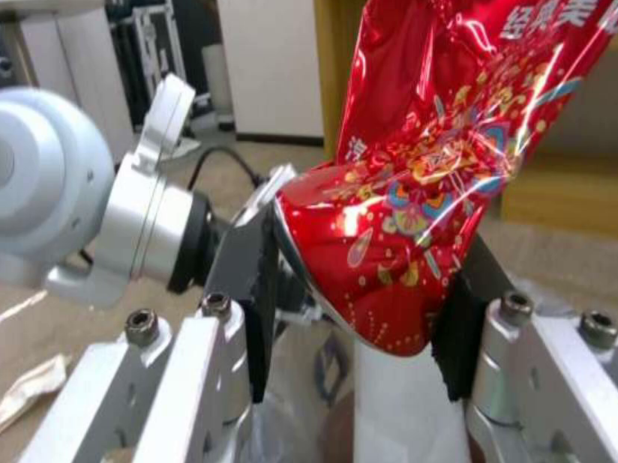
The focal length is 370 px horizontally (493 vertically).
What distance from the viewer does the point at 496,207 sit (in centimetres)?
123.0

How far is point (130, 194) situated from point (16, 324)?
1179 millimetres

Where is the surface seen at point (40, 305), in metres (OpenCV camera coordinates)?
(-0.876, 0.181, 1.196)

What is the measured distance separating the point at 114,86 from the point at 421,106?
8.616 feet

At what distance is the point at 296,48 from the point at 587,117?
4.533ft

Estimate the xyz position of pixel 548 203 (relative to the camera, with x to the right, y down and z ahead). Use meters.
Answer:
(0.734, -0.065, 1.111)

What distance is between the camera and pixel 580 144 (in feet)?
4.620

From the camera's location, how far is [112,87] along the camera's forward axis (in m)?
2.301

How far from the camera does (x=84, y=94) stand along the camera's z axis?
7.108 ft

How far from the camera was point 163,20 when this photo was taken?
8.431 feet

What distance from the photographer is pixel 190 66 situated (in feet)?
9.583

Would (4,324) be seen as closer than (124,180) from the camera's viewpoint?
No

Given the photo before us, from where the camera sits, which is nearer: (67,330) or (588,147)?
(67,330)

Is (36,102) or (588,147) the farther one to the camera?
(588,147)

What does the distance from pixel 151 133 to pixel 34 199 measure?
0.084 metres

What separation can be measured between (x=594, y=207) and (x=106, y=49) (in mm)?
2515

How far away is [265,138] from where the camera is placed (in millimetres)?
2375

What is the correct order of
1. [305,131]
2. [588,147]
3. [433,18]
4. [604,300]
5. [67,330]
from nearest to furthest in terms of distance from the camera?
[433,18]
[604,300]
[67,330]
[588,147]
[305,131]

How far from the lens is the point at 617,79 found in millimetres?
1300

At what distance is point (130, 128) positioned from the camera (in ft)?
7.937

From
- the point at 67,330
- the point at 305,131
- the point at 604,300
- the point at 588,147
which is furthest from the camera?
the point at 305,131

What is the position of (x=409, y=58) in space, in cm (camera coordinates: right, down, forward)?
(2.8, -3.6, 10.1)

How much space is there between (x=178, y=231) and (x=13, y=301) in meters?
1.325
